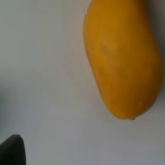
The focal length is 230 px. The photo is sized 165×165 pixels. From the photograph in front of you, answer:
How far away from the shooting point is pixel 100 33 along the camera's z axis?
0.562ft

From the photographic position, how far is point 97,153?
0.792 feet

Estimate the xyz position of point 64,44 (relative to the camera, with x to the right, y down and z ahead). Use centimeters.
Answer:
(-1.6, -3.5, 21.5)

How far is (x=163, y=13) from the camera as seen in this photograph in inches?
8.46

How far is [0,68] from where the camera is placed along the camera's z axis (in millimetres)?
214

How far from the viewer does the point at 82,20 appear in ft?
0.695

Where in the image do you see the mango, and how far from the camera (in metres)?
(123, 56), 0.167 metres

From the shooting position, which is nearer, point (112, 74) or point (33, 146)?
point (112, 74)

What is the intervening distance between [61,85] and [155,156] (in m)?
0.125

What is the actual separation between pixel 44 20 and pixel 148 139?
156 mm

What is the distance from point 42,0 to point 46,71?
0.204ft

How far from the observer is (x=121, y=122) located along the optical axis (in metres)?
0.236

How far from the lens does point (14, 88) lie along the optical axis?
219 mm

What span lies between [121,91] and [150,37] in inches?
1.79

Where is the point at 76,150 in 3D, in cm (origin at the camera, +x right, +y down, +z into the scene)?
(-0.6, 6.8, 23.8)

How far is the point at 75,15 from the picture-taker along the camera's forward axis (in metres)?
0.211

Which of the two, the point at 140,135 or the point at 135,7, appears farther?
the point at 140,135
